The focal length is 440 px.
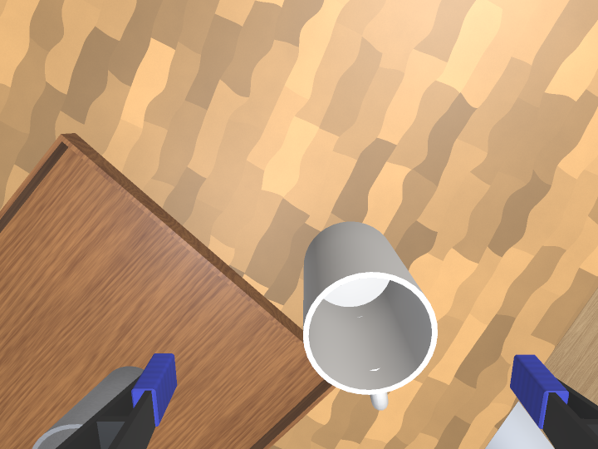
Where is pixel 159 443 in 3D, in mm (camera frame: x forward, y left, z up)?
(377, 120, -188)

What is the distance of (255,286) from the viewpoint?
34.5cm

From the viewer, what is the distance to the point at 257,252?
0.339 m

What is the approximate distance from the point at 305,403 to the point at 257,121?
0.225m

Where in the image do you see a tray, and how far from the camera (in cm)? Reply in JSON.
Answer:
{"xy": [131, 307], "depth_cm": 34.8}

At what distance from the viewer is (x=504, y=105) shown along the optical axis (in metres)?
0.311

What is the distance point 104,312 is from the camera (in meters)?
0.349

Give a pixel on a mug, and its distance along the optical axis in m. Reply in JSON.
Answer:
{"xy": [364, 314], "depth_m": 0.327}

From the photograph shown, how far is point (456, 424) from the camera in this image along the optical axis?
1.221 feet

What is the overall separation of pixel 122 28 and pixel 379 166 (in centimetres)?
20.3

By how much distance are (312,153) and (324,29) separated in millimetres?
84

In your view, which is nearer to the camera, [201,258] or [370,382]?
[370,382]

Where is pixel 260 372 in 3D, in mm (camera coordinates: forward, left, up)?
(360, 32, -121)

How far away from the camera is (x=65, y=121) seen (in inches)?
12.50

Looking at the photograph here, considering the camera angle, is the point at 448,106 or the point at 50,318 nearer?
the point at 448,106

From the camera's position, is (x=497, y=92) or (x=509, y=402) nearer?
(x=497, y=92)

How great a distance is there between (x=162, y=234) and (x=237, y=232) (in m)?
0.057

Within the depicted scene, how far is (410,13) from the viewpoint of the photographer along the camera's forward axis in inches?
11.71

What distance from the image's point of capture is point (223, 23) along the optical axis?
0.301 m
